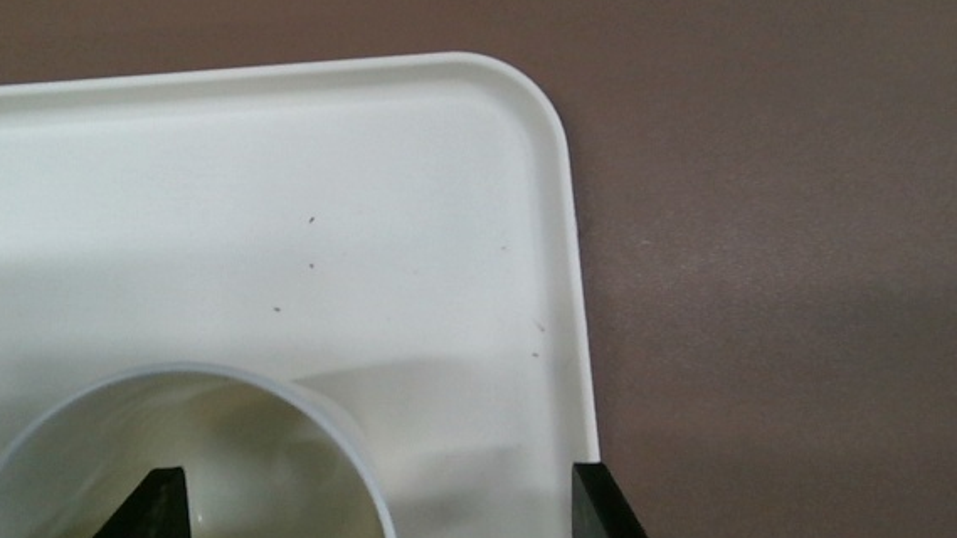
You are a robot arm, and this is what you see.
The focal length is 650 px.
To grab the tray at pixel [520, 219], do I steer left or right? Right.
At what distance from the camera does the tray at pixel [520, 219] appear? 7.9 inches.
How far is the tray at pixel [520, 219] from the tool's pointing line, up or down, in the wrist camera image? 2.4 inches up.
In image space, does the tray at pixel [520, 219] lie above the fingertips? Yes.
